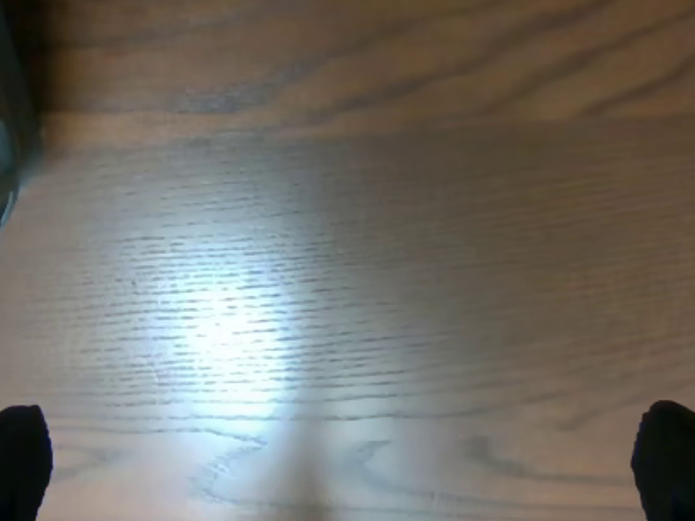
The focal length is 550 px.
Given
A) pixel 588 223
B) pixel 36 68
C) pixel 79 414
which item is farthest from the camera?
pixel 79 414

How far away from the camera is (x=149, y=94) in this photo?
0.821 feet

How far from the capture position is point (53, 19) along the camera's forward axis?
238mm

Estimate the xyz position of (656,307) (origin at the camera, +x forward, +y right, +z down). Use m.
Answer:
(0.291, 0.163, 0.025)

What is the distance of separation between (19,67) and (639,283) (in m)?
0.313

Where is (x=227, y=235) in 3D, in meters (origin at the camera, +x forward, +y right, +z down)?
(0.278, -0.060, -0.013)

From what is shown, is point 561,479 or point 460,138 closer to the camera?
point 460,138

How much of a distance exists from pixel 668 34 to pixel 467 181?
10.6 cm

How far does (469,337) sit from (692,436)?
22.4 centimetres

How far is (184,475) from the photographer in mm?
341

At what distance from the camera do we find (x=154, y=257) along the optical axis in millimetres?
283

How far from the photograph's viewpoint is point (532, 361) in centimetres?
30.5

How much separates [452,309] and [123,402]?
0.195m

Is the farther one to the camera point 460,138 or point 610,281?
point 610,281

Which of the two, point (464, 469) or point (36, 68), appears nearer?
point (36, 68)

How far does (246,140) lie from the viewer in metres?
0.258

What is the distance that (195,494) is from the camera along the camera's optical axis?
1.138ft

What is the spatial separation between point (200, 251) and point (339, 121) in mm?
97

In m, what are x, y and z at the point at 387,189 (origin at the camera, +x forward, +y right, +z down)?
(0.267, 0.019, -0.034)

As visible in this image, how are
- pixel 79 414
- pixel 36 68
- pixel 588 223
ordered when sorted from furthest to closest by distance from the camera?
pixel 79 414
pixel 588 223
pixel 36 68

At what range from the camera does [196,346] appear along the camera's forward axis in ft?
0.998

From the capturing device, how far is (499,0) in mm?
233

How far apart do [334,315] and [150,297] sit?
98 mm
